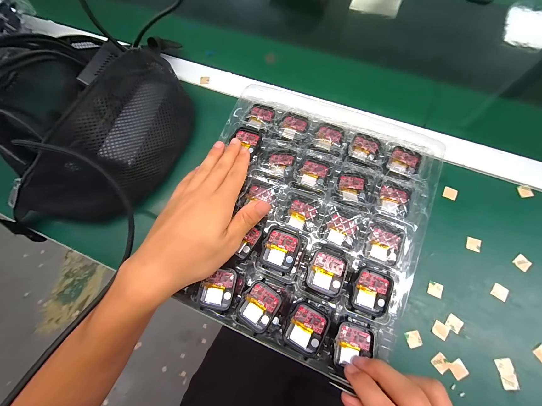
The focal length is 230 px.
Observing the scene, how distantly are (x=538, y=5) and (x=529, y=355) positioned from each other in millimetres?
793

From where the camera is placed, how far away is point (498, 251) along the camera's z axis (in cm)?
27.1

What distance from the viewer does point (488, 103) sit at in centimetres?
63.7

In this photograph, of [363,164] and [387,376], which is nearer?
[387,376]

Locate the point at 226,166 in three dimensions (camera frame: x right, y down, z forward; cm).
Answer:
(-5.2, -4.2, 26.2)

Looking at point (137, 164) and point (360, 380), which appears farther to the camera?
point (137, 164)

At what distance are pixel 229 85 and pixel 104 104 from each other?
187 millimetres

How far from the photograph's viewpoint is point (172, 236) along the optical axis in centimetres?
20.7

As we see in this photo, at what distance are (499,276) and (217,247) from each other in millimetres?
321

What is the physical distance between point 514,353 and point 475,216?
0.149 meters

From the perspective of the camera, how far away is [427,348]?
0.246 metres

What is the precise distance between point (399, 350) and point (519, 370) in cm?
12.1

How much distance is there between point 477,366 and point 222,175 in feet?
1.109

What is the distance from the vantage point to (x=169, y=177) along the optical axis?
0.320 m

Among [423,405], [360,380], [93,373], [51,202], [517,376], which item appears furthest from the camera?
[51,202]

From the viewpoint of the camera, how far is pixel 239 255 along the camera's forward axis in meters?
0.245

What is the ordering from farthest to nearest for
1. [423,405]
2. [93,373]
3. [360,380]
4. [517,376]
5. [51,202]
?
[51,202], [517,376], [93,373], [360,380], [423,405]

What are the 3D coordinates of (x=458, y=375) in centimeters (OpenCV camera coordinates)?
(19.4, 17.9, 23.7)

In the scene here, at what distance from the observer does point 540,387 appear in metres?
0.231

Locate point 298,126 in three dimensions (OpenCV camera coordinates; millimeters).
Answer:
(37, -103, 308)

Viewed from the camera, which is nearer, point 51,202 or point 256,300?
point 256,300

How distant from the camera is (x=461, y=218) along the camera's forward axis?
11.31 inches

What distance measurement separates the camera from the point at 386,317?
0.236 metres
